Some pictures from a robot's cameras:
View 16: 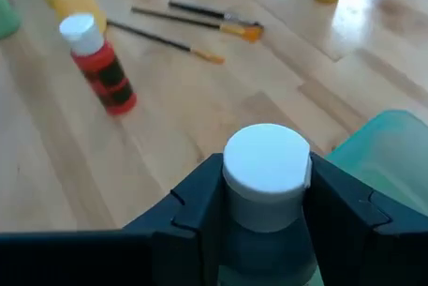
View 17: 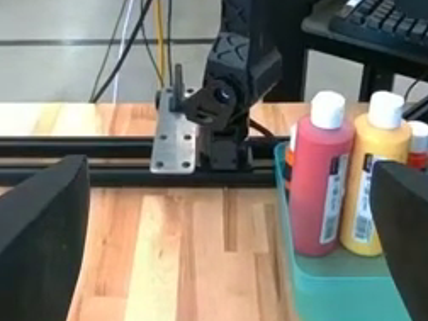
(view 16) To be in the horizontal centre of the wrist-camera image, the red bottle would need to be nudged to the right.
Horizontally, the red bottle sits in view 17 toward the right.
